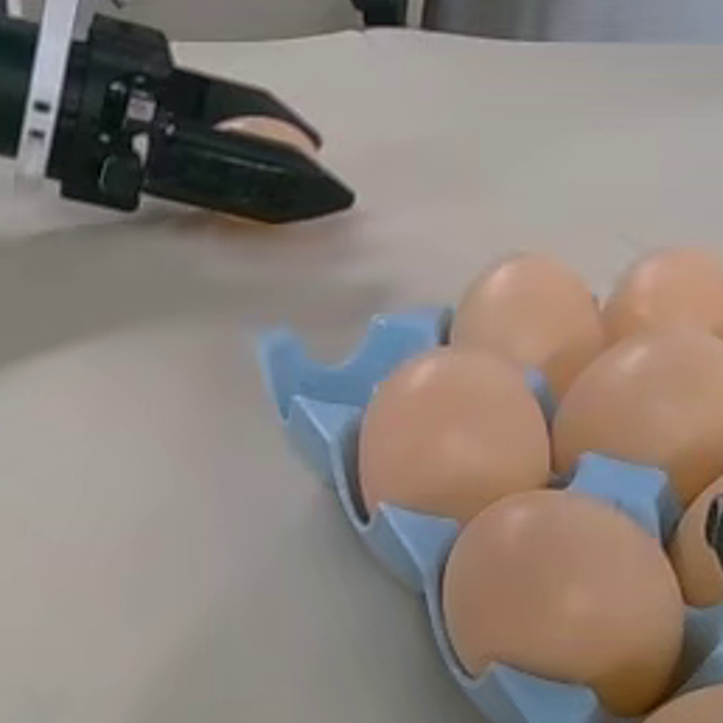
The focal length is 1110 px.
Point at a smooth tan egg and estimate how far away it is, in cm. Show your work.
Location: (559, 589)
Endpoints: (446, 562), (681, 626)
Size in pixels = sqrt((681 - 446)**2 + (626 - 562)**2) = 244 px
Real size ~ 4.2 cm
Distance from the camera = focal length * real size / size in pixels = 1110 * 4.2 / 244 = 19.1 cm
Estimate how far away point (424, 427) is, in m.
0.23
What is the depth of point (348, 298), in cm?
37.7
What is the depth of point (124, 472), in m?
0.28
